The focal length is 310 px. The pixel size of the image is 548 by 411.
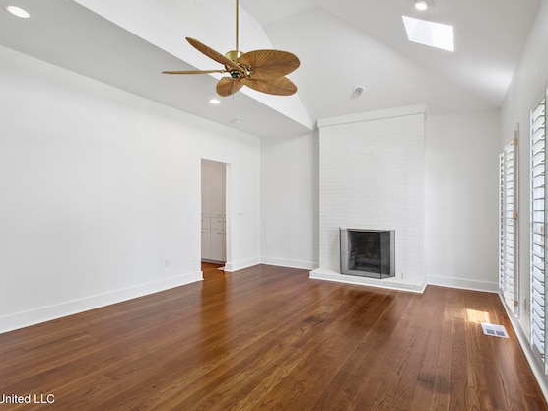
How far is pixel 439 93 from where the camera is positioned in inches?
189

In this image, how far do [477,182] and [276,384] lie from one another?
4488 millimetres

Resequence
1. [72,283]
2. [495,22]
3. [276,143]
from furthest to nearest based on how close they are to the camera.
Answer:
1. [276,143]
2. [72,283]
3. [495,22]

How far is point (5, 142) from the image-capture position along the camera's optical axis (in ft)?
10.8

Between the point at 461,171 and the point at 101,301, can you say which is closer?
the point at 101,301

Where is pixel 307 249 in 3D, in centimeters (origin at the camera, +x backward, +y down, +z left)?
(-656, 93, -70)

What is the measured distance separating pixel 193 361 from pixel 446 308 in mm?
3227

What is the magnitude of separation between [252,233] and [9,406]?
507 centimetres

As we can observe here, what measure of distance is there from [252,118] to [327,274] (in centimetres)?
306

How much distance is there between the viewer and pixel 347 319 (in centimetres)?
358

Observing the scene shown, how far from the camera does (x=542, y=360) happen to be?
2.19 m

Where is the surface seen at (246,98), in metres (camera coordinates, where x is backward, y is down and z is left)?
(-4.47, -1.52, 0.38)

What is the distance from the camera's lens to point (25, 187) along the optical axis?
343cm

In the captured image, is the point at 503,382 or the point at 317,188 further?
the point at 317,188

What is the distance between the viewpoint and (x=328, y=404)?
2.05 meters

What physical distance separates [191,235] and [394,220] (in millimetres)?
3490

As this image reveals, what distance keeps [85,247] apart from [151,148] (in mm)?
1684

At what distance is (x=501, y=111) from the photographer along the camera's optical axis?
4.60 meters

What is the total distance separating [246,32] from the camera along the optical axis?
4.31 meters

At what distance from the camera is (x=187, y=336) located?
3.15 meters

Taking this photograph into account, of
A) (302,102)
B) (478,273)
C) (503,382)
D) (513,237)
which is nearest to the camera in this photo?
(503,382)

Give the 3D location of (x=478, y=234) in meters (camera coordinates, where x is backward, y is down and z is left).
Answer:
(-4.91, 0.46, -3.26)

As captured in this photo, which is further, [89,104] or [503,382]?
[89,104]
